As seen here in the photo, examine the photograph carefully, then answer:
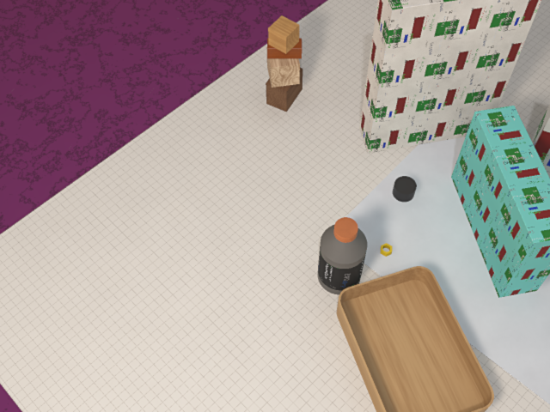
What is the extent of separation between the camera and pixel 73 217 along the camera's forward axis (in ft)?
3.390

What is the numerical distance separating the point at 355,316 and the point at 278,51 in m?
0.423

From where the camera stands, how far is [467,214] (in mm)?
1020

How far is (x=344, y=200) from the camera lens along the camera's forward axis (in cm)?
104.3

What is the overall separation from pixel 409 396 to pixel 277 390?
0.561ft

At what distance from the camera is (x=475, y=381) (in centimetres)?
88.4

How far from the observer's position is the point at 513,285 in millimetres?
923

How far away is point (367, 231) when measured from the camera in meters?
1.013

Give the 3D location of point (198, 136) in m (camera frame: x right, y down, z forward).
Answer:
(-0.126, -0.114, 1.113)

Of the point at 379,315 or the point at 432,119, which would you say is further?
the point at 432,119

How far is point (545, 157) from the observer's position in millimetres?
987

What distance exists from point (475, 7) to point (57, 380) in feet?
2.382

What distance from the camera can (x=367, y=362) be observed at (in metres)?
0.903

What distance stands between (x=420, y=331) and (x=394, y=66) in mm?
362

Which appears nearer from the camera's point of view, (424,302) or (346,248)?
(346,248)

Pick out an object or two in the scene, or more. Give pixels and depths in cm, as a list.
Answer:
- box (505, 200): 87.7 cm
- cube (284, 71): 107.3 cm

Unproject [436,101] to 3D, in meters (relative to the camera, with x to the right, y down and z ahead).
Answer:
(0.240, -0.155, 1.011)

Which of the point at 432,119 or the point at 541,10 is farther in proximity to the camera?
the point at 541,10
